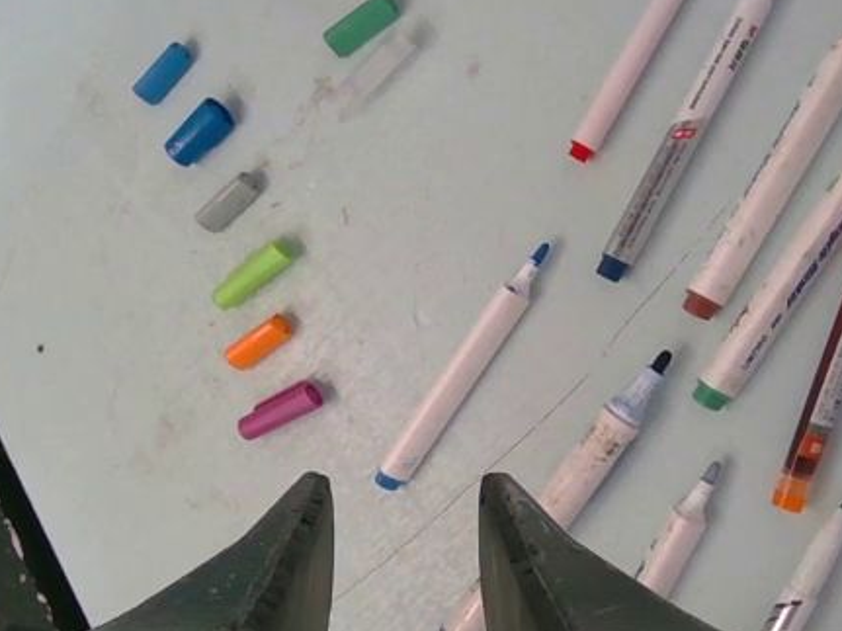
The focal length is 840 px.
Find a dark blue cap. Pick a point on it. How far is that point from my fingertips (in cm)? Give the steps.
Where the fingertips would meet: pixel (403, 491), depth ≈ 14.9 cm
Dark blue cap: pixel (208, 126), depth ≈ 37.3 cm
Forward = object depth − fingertip depth = 37.3 − 14.9 = 22.4 cm
Right of the fingertips ≈ -8.8 cm
Down from the fingertips ≈ -13.5 cm
Straight-line distance = √(forward² + right² + down²) = √(22.4² + (-8.8)² + (-13.5)²) = 27.6 cm
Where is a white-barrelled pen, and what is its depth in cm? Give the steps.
Location: (506, 305)
Edges: (385, 487), (548, 246)
Apparent size = √((548 − 385)² + (487 − 246)²) = 291 px
Actual size ≈ 11.1 cm
Distance from the camera = focal length × actual size / apparent size = 840 × 11.1 / 291 = 32.0 cm
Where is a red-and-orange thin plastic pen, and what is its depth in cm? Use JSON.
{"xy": [823, 407], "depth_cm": 25.5}
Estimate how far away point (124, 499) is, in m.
0.417
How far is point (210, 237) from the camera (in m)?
0.388
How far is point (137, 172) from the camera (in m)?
0.410
